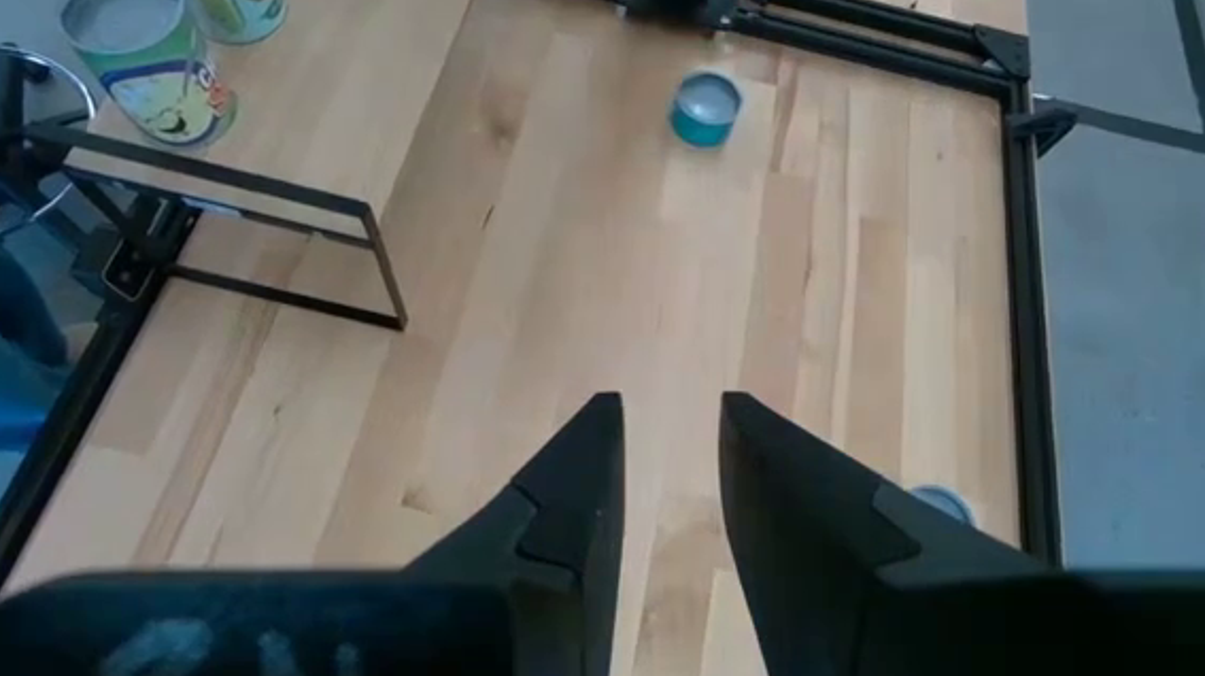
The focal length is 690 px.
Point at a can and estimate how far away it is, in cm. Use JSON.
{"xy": [126, 24], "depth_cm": 37.2}
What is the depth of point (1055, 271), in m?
1.708
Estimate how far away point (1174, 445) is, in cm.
154.6
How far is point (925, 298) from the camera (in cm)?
62.6
